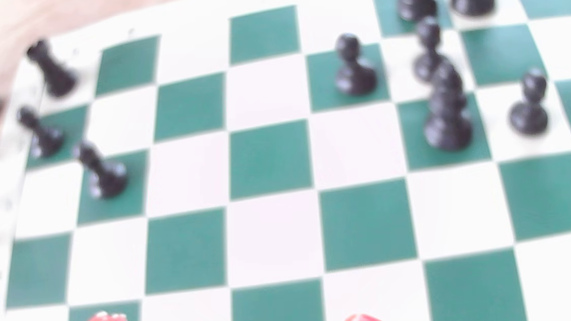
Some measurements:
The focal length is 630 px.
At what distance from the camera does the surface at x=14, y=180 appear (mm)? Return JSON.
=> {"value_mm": 292}
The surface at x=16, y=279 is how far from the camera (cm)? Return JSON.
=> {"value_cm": 26.2}
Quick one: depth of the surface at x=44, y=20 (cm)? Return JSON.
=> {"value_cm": 35.4}
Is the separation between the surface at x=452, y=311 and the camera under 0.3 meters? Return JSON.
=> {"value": true}
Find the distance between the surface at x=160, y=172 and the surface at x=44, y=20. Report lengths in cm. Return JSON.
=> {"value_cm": 15.6}
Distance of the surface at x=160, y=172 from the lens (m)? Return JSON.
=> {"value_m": 0.272}
